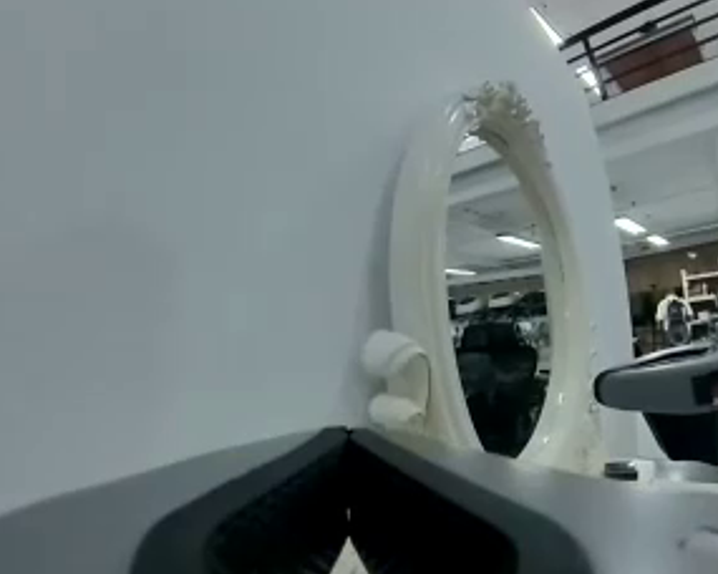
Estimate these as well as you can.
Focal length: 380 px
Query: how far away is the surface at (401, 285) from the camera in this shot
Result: 17.5 in
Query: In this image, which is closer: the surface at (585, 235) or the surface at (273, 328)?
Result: The surface at (273, 328)
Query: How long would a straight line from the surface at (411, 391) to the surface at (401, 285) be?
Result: 4.8 in
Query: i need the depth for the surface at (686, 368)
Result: 7.9 in
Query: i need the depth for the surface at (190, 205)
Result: 13.4 in
